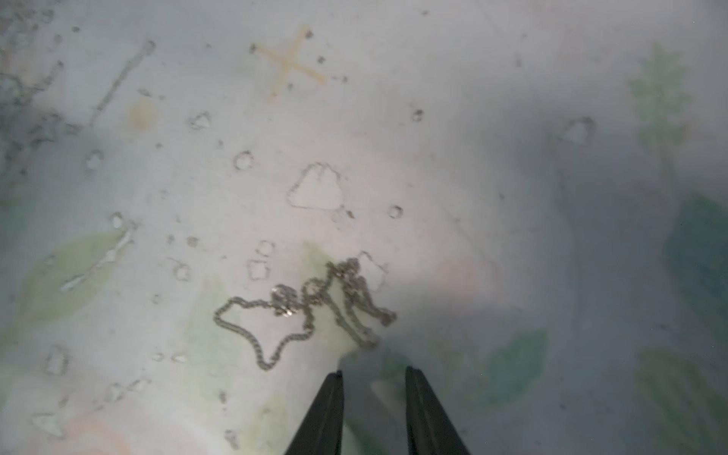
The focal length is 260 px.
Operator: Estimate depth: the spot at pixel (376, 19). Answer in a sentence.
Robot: Looking through the camera, the spot at pixel (376, 19) is about 10.2 cm away.
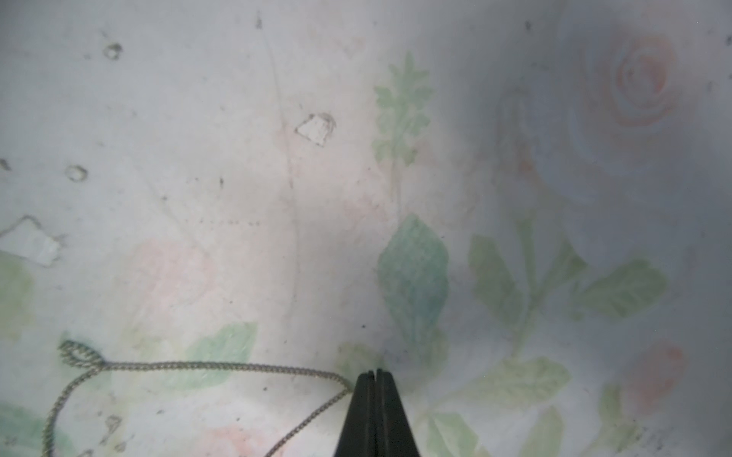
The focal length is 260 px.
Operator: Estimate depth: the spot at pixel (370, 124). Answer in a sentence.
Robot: Looking through the camera, the spot at pixel (370, 124) is about 9.3 cm away.
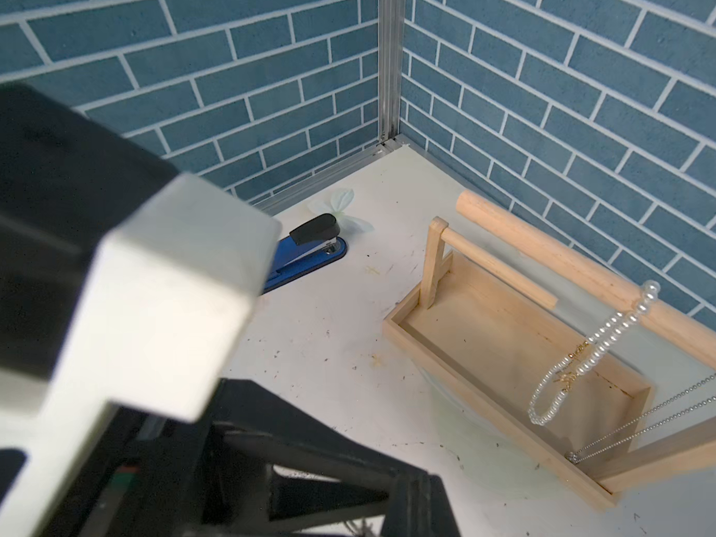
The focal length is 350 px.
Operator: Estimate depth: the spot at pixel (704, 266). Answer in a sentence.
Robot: Looking through the camera, the spot at pixel (704, 266) is about 39.7 cm away.
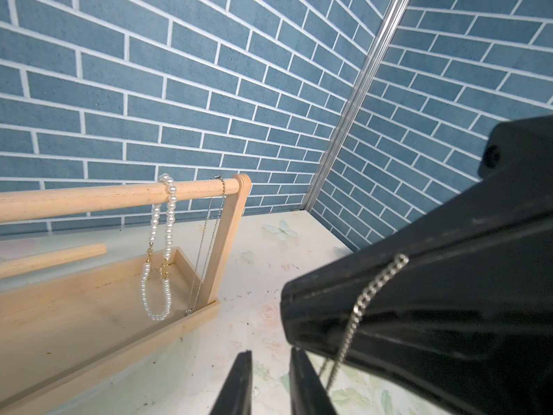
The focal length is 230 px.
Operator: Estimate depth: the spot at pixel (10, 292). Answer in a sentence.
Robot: Looking through the camera, the spot at pixel (10, 292) is about 28.2 cm away.
